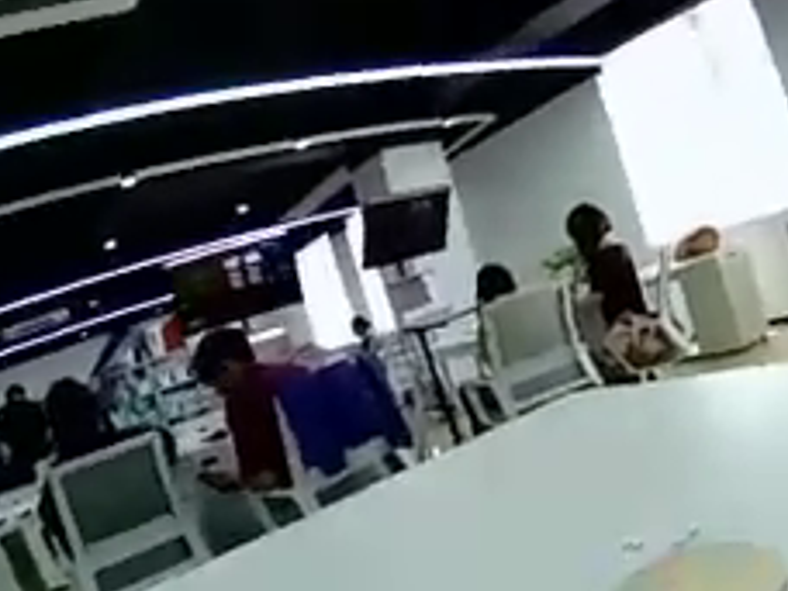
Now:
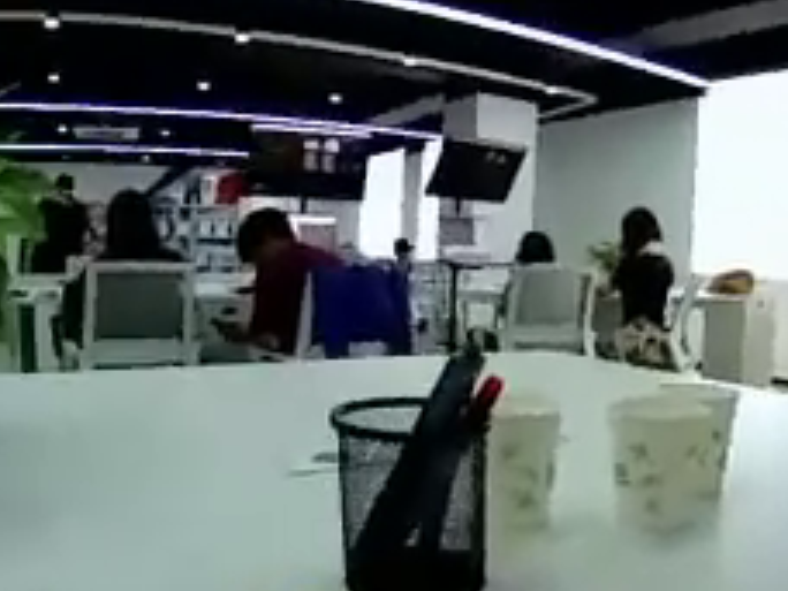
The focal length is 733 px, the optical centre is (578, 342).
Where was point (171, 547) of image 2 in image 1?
out of view
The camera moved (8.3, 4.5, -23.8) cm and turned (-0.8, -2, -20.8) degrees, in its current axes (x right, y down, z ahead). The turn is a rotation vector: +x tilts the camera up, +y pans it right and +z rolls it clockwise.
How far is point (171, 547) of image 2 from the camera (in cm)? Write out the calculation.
Same point in image 1: out of view, so can't triangulate
Depth: about 45.7 cm
